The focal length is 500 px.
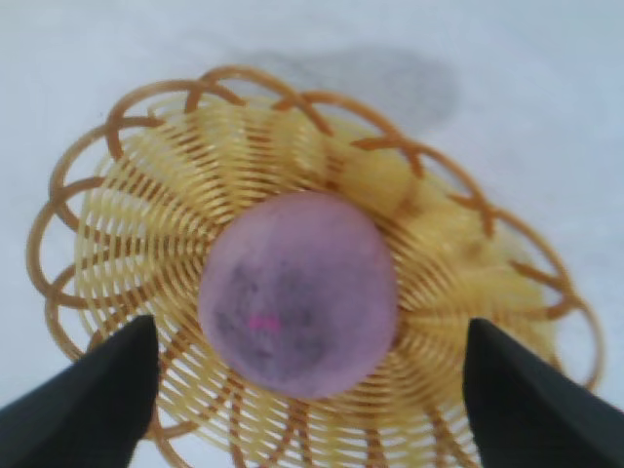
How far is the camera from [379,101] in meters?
0.171

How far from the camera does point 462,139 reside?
0.547 ft

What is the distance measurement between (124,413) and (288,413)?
0.100 meters

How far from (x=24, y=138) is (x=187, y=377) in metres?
0.109

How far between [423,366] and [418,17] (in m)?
0.122

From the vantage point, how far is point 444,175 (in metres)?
0.169

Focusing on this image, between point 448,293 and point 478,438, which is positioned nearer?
point 478,438

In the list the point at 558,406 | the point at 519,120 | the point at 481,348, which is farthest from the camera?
the point at 519,120

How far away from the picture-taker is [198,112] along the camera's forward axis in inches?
6.61

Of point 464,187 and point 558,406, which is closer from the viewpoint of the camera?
point 558,406

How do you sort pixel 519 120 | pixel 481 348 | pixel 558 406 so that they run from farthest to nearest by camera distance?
pixel 519 120 → pixel 481 348 → pixel 558 406

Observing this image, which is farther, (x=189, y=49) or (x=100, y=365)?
(x=189, y=49)

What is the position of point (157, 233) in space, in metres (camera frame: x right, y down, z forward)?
(-0.057, 0.004, 0.182)

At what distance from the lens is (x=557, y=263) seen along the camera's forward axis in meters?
0.171

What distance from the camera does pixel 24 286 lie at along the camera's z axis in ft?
0.656

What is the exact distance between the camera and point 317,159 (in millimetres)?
168

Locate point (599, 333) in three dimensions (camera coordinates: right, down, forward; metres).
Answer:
(0.097, 0.038, 0.173)

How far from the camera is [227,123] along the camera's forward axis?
0.167 meters

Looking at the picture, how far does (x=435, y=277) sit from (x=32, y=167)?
6.12 inches

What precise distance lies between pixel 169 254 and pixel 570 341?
14.6 cm

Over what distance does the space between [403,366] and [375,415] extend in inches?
0.85

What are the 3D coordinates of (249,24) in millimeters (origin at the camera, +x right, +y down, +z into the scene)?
(-23, -68, 173)

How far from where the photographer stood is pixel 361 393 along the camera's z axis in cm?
18.7
